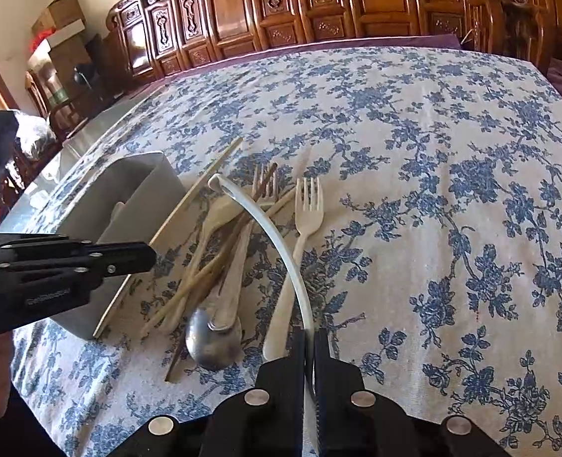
### nearer the camera? the surface at column 232, row 12 or the surface at column 98, row 454
The surface at column 98, row 454 is closest.

### What's the camera-distance offset of the surface at column 116, row 91 beyond the surface at column 365, row 25 (inches)? No need to be exact.
29 in.

### Give me the depth of the surface at column 149, row 397. [inches] No need to be exact.
I'd estimate 7 in.

### Which of the surface at column 90, row 118 and the surface at column 118, row 310 is at the greater distance from the camera?
I think the surface at column 90, row 118.

### What is the true 3D distance from the surface at column 232, row 12 to the surface at column 98, row 454 (inches)? No need to be exact.
approx 64 in

